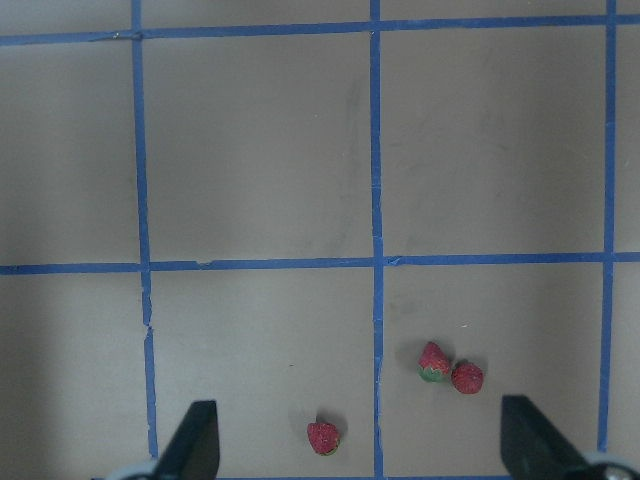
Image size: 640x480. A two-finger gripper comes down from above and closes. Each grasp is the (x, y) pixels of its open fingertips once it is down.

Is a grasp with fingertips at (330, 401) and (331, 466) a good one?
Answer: Yes

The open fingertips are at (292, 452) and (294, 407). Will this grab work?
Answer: No

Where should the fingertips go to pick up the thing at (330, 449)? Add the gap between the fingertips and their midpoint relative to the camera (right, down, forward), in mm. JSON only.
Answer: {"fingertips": [[298, 432], [349, 435]], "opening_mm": 53, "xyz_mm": [3, 201, 486]}

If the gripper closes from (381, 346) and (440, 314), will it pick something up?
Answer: No

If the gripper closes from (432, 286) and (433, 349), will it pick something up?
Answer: No

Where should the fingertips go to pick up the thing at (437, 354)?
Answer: [[408, 375], [452, 347]]

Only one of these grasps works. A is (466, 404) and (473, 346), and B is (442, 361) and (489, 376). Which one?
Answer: A

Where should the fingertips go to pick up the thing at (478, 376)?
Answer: [[459, 352], [468, 398]]

